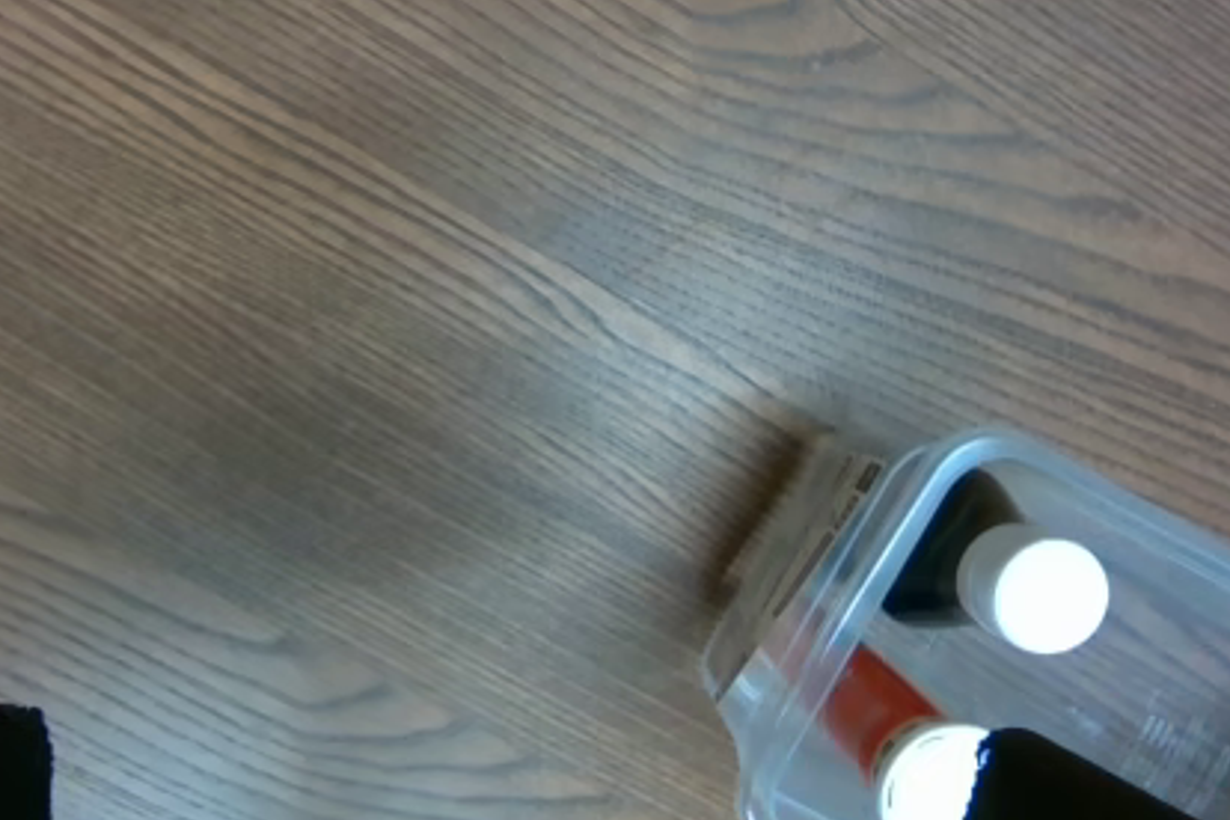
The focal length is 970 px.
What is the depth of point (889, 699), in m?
0.25
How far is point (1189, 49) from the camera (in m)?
0.34
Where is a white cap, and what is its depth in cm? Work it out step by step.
Position in the image: (1032, 583)
Opposite edges: (1007, 639), (1058, 538)
Apparent size = sqrt((1058 - 1007)^2 + (639 - 538)^2) = 113 px
Physical size: about 2.8 cm
Depth = focal length * physical size / apparent size = 970 * 2.8 / 113 = 24.0 cm
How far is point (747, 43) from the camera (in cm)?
33.1
